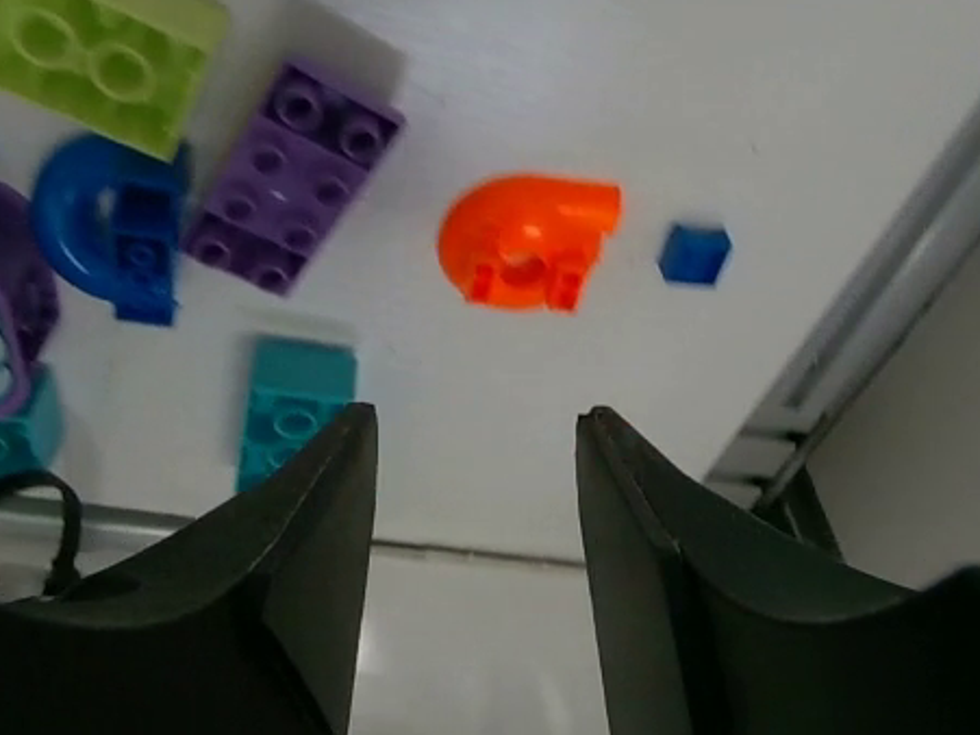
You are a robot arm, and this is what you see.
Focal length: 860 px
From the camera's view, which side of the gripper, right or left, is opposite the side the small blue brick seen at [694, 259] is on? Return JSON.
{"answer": "left"}

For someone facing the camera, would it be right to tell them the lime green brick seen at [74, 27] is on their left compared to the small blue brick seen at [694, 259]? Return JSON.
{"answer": "no"}

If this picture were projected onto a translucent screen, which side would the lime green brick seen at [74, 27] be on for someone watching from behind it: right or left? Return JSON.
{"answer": "right"}

